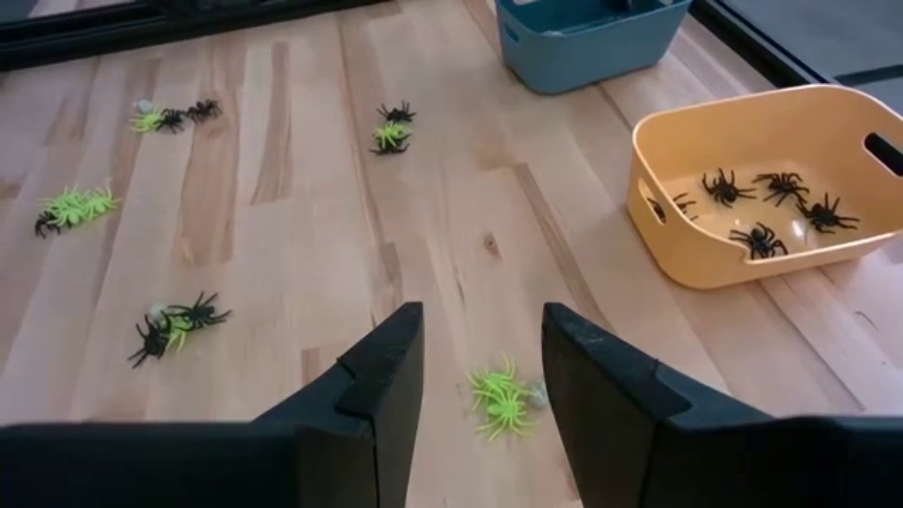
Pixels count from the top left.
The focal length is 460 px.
Question: If the camera pans right, will the black spider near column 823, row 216 drift toward the middle of the frame?
Answer: yes

Question: Hit the black spider from its right side, as seen in the image: would it move toward the picture's middle?
Answer: yes

